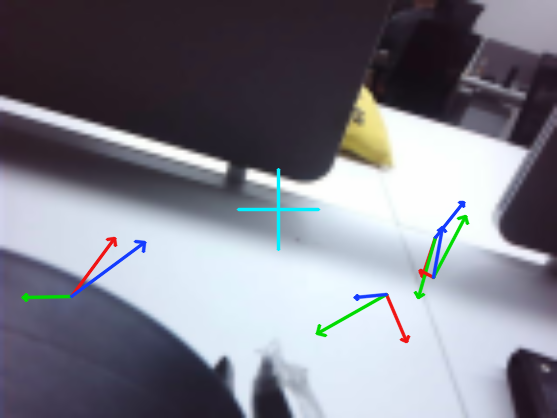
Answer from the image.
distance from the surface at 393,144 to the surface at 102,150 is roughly 56 centimeters
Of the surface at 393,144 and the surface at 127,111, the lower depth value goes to the surface at 127,111.
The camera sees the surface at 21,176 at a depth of 36 centimeters.
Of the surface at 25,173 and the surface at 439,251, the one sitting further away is the surface at 439,251.
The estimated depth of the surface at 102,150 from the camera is 45 centimeters.
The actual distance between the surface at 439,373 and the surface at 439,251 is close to 19 centimeters.
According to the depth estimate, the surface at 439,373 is 28 centimeters from the camera.
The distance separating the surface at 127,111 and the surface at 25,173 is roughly 11 centimeters.
